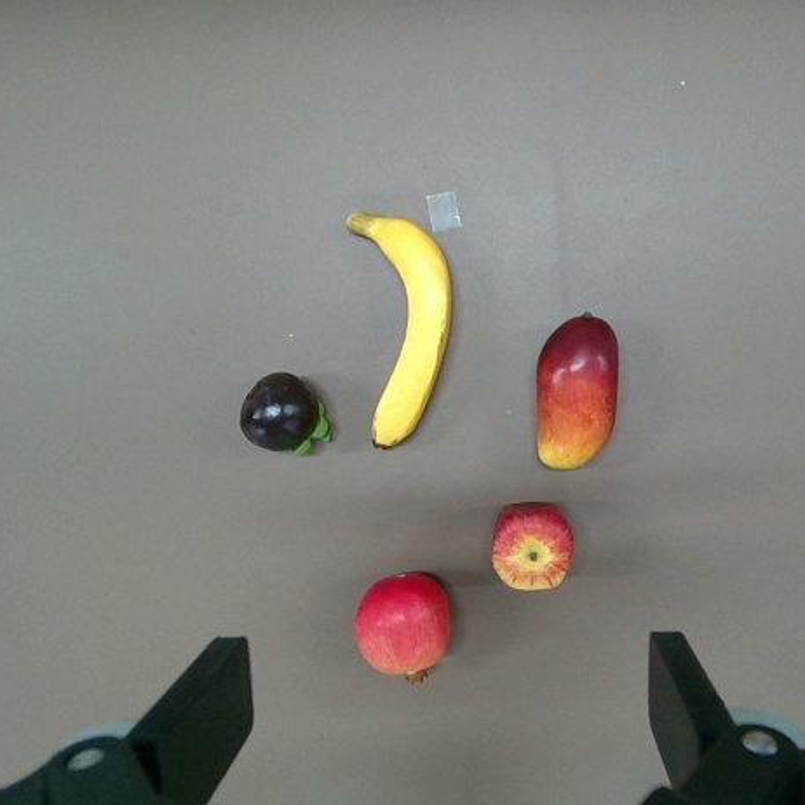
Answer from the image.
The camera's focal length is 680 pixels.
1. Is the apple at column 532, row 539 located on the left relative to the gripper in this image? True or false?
false
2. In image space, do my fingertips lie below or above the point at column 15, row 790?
In the picture, the fingertips are above the point at column 15, row 790.
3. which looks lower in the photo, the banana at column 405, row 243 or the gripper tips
The gripper tips are lower in the photo.
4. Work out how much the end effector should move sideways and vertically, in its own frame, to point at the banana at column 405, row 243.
You'd move 6 cm to the left and 15 cm up.
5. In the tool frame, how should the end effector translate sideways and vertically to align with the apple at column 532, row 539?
To line the gripper up with the apple at column 532, row 539 in its own frame, it should move 4 cm to the right and 8 cm down.
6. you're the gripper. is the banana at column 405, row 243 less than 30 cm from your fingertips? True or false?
false
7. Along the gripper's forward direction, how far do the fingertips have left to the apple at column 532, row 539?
34 cm ahead.
